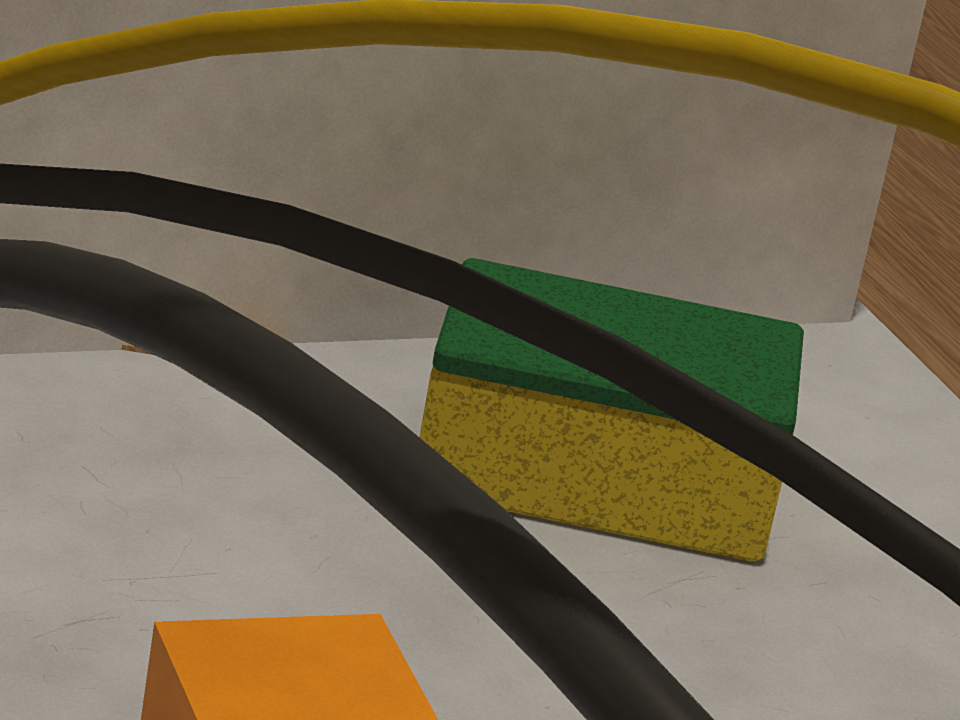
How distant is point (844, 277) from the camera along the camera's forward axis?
3.092 ft

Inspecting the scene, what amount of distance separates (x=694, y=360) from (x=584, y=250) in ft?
0.309

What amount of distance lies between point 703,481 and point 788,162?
142mm

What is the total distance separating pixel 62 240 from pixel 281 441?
0.076 m

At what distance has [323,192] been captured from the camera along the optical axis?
33.96 inches

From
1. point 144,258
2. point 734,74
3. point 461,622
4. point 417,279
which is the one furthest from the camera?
point 144,258

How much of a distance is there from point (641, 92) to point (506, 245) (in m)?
0.055

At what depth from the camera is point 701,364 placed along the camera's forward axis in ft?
2.677

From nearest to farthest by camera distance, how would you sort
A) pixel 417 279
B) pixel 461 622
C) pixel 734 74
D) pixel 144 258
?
1. pixel 734 74
2. pixel 417 279
3. pixel 461 622
4. pixel 144 258

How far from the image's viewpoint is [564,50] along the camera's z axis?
438 millimetres

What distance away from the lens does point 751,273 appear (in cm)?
92.9

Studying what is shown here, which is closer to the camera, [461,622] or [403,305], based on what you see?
[461,622]

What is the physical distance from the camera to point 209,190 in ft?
1.569

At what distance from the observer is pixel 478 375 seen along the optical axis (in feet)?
2.627

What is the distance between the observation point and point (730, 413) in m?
0.436

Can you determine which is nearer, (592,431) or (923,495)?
(592,431)

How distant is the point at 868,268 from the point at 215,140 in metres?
2.117

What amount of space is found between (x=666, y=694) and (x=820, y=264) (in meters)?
0.513

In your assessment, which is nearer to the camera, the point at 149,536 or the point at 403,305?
the point at 149,536

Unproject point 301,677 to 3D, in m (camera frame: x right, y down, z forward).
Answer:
(-0.037, 0.066, 0.687)

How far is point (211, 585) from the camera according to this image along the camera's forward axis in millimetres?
764

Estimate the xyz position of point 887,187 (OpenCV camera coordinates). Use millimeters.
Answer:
(380, -161, 3095)

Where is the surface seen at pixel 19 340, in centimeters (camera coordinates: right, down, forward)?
(-11.8, -0.5, 84.9)
